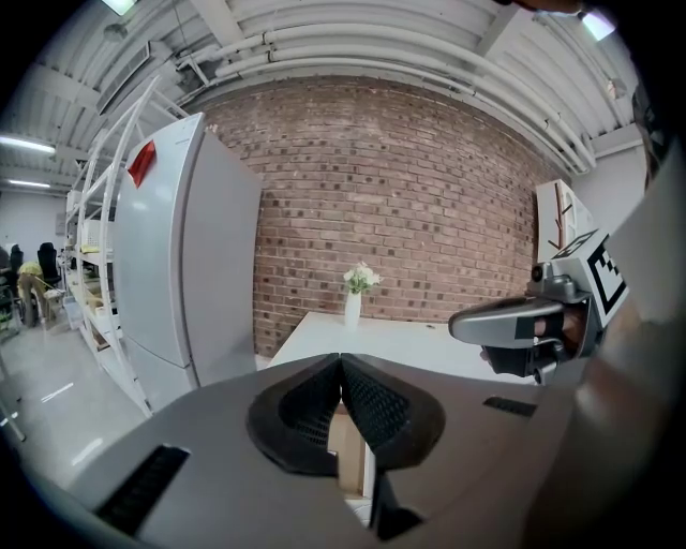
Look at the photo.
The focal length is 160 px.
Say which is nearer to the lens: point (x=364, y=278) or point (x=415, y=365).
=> Point (x=415, y=365) sits closer.
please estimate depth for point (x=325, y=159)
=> The camera is 85.9 cm from point (x=325, y=159).
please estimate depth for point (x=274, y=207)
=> About 90.1 cm.
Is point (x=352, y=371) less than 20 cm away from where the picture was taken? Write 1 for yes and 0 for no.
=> 1
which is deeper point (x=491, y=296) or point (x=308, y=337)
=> Point (x=491, y=296).
